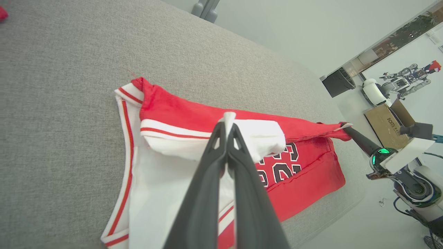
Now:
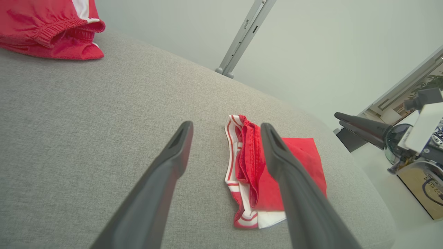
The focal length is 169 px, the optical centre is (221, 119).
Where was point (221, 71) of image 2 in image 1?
[201, 8]
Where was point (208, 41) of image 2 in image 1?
out of view
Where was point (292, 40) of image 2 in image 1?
out of view
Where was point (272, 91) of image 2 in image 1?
[262, 34]
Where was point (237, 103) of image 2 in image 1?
[232, 71]
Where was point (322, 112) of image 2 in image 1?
[311, 59]
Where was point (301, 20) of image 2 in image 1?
out of view
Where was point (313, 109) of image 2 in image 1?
[303, 55]
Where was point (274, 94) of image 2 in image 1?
[264, 39]
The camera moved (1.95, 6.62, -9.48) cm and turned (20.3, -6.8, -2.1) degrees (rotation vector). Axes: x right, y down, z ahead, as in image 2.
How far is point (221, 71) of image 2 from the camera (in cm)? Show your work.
In image 1: (201, 8)
Lens distortion: small
Corrected for the turn = (201, 8) rotated by (-20.3, 6.8, 2.1) degrees = (225, 80)
Shift in y = 80 - 71 = 9 px, too small to triangulate
Depth: about 91.6 cm
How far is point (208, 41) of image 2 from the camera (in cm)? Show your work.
In image 1: out of view, so can't triangulate
Depth: about 80.5 cm
